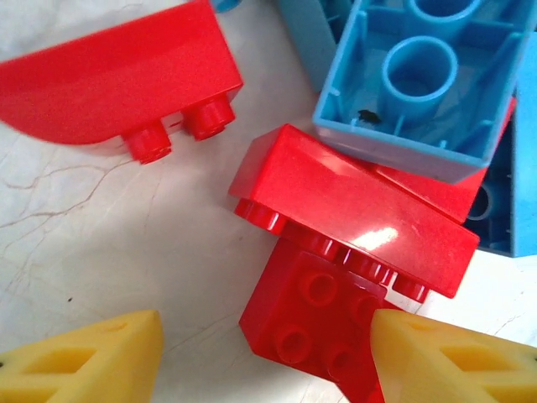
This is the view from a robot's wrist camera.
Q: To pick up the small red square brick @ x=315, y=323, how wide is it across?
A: approx. 3.6 cm
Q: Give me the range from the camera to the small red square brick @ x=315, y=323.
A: approx. 9.0 cm
